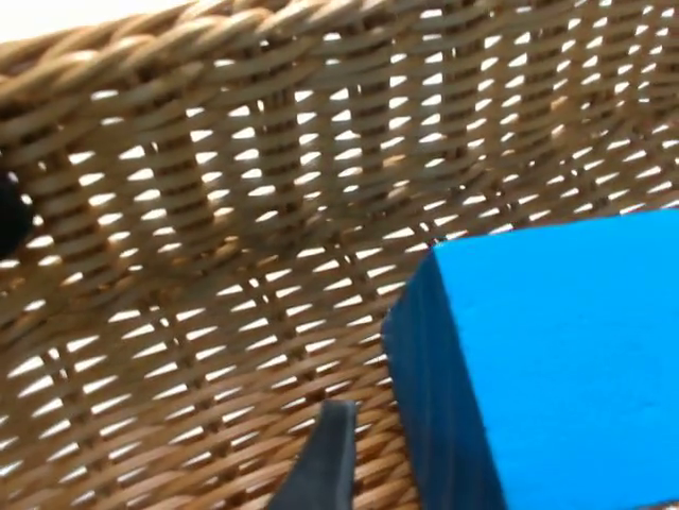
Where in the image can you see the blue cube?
[551, 360]

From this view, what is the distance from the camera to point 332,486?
0.09m

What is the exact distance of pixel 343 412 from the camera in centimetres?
10.9

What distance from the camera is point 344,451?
0.313 feet
